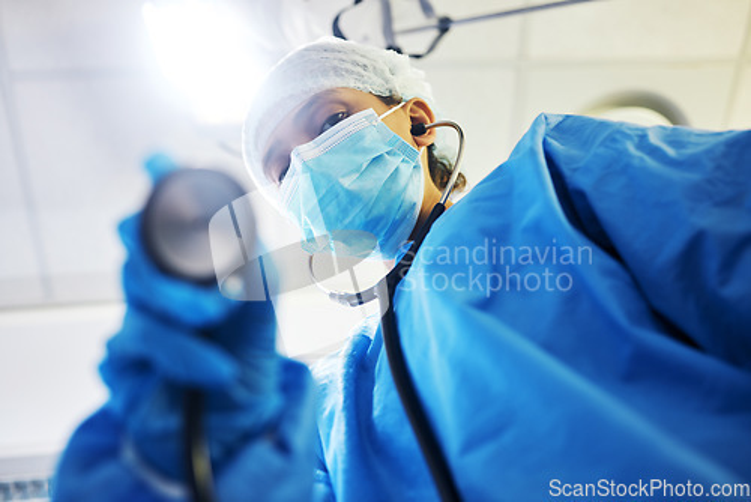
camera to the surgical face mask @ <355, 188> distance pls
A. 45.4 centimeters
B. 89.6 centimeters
A.
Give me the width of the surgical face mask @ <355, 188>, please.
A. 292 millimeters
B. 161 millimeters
B.
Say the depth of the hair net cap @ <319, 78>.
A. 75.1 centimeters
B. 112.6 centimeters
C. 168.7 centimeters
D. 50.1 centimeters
D.
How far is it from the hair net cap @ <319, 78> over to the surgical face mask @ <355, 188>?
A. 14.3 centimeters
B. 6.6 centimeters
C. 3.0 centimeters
A.
